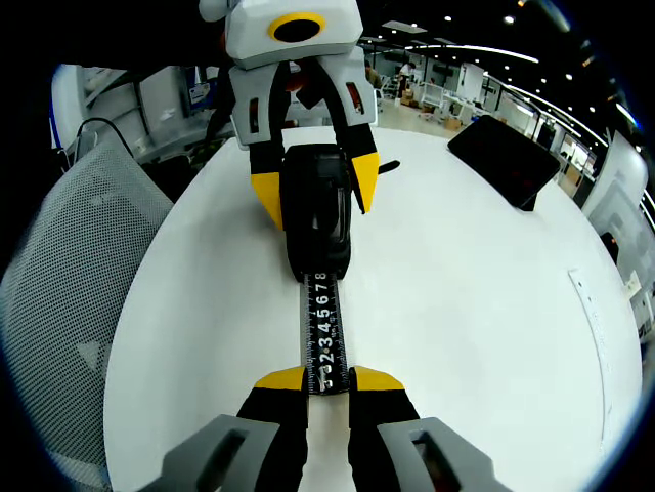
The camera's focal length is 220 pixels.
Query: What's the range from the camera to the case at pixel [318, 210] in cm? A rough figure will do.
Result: approximately 13 centimetres
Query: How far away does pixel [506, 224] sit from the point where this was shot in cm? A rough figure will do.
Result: approximately 22 centimetres
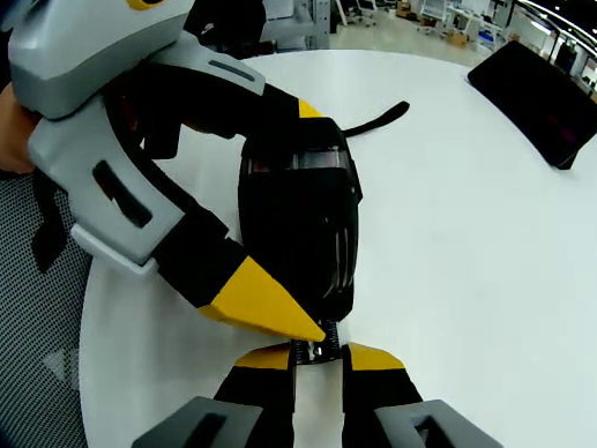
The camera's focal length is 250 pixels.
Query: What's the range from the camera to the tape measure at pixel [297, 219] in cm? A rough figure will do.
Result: approximately 8 centimetres
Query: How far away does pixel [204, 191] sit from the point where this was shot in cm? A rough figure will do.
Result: approximately 20 centimetres
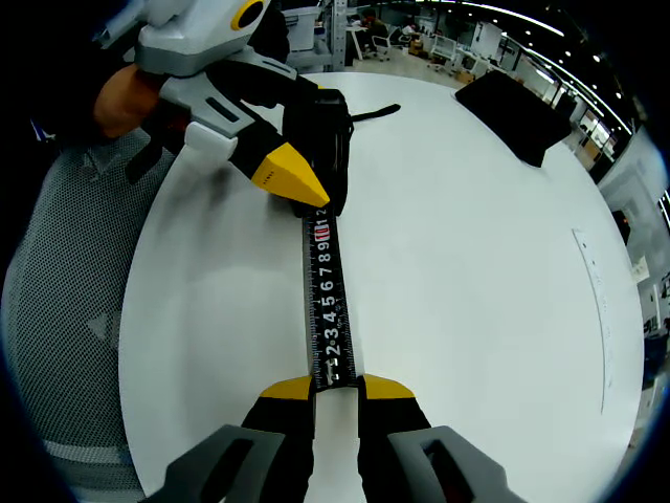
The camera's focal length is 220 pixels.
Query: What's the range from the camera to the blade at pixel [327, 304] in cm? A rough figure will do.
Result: approximately 12 centimetres
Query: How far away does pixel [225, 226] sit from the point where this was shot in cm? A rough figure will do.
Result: approximately 17 centimetres
